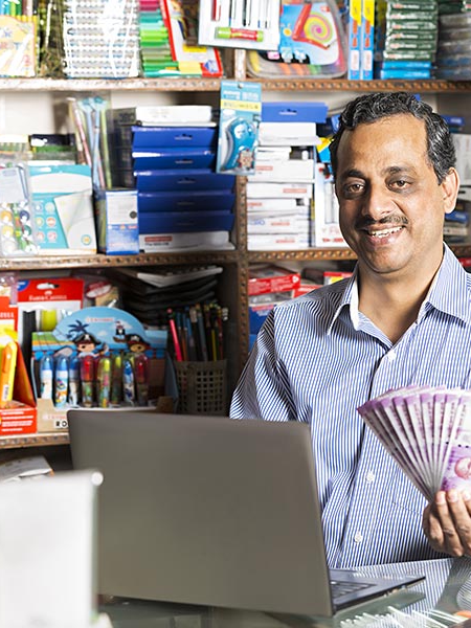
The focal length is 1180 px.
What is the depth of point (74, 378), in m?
3.539
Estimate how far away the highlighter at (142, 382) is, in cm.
360.9
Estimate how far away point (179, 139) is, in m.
3.514
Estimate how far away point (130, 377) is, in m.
3.564
